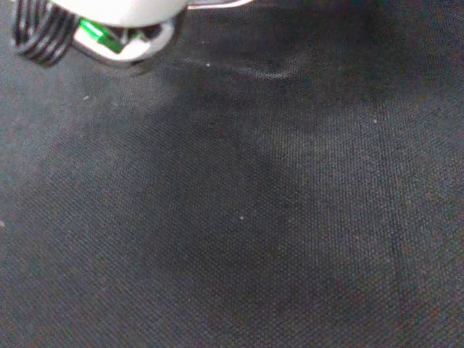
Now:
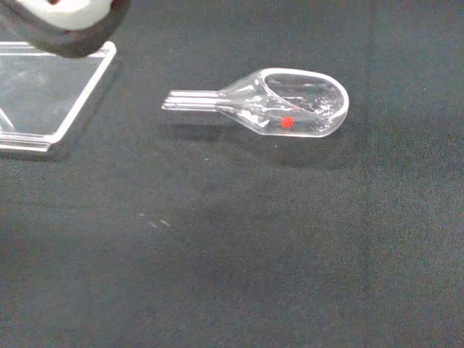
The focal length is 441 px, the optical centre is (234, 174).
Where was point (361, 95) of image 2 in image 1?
out of view
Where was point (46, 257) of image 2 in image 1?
out of view
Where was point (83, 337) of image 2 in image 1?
out of view
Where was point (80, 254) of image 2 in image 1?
out of view
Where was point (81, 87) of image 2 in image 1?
out of view
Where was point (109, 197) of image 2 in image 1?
out of view
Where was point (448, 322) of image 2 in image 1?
out of view
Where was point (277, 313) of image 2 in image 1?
out of view
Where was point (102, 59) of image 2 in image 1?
out of view
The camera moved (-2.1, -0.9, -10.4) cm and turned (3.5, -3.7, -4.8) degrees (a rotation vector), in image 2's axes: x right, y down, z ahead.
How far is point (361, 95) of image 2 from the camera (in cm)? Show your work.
In image 1: out of view, so can't triangulate
Depth by eye ≈ 26.8 cm
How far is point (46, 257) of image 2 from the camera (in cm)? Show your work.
In image 1: out of view, so can't triangulate
Depth by eye ≈ 23.4 cm
